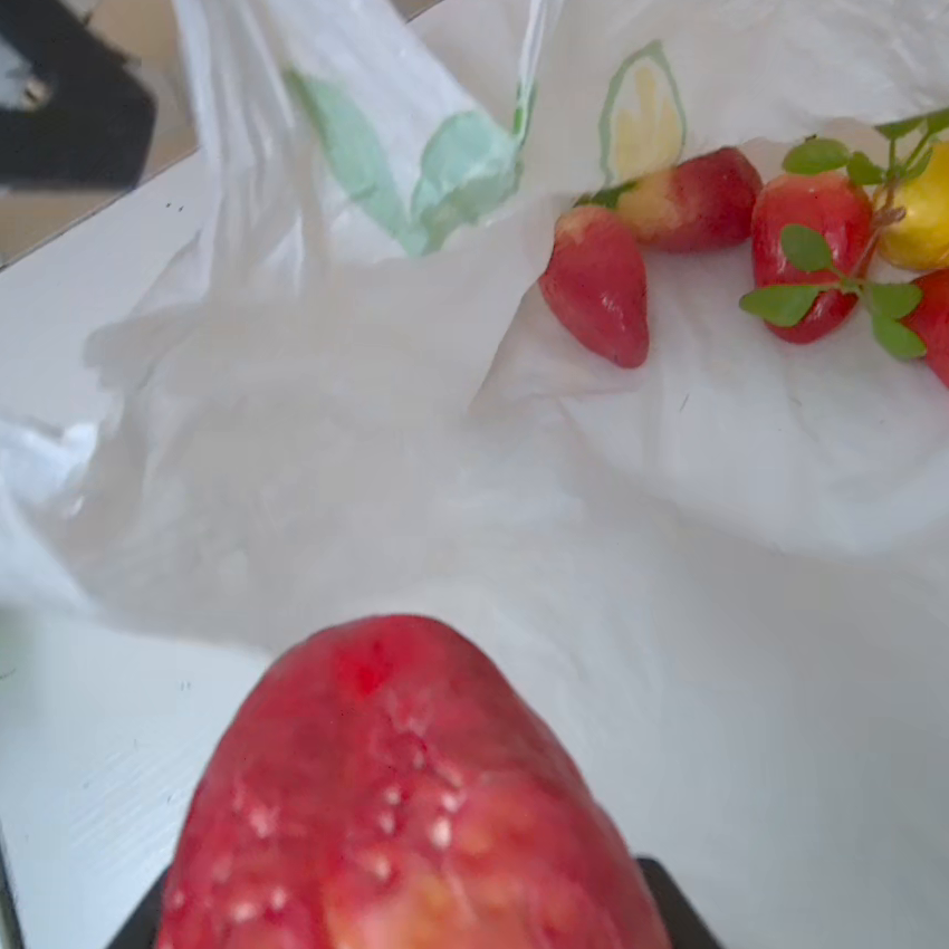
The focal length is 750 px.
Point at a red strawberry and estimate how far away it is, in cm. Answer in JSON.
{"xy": [409, 902], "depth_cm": 6.3}
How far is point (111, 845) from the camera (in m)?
0.30
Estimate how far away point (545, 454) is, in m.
0.34
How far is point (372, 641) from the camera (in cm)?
8.5
